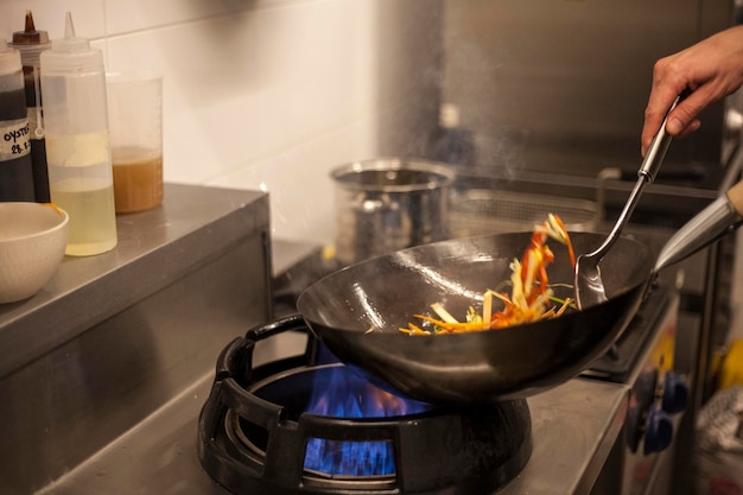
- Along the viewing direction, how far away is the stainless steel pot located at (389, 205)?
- approximately 2.33 m
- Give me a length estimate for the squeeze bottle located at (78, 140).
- approximately 0.26 m
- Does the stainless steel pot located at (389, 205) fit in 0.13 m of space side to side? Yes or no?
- no
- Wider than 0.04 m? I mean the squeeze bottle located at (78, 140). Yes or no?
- yes
